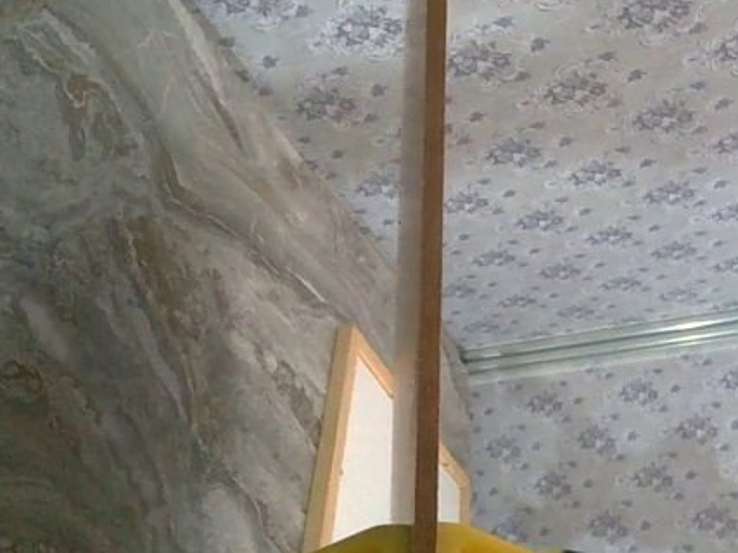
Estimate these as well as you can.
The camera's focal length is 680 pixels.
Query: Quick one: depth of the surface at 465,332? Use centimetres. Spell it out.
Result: ninety-four centimetres
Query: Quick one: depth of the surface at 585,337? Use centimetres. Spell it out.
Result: ninety-four centimetres
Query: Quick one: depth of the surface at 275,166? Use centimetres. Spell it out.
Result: fifty-three centimetres
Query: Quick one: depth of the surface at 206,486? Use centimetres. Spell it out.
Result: thirty-nine centimetres
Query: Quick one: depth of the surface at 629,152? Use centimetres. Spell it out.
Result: sixty-one centimetres
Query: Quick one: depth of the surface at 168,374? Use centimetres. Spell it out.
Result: thirty-seven centimetres
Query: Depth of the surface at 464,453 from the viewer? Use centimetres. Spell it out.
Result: eighty-seven centimetres
